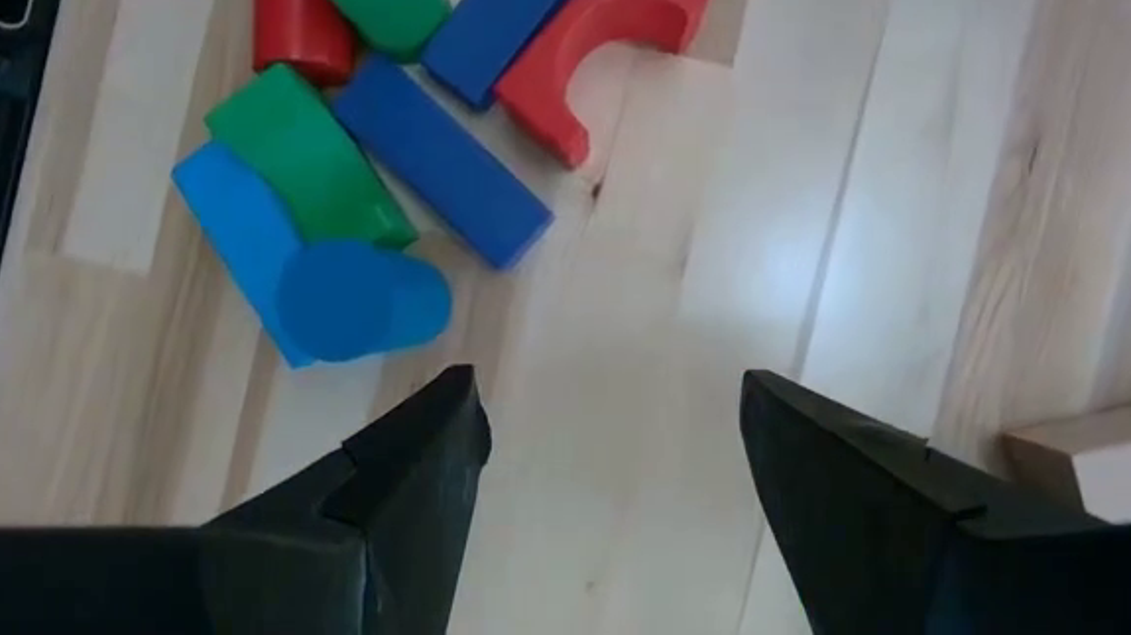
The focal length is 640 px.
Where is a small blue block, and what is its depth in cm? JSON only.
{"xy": [392, 116], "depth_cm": 19.7}
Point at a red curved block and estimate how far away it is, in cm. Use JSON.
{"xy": [640, 2], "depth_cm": 18.3}
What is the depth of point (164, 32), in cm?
21.9
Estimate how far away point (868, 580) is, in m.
0.071
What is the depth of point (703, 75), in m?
0.206
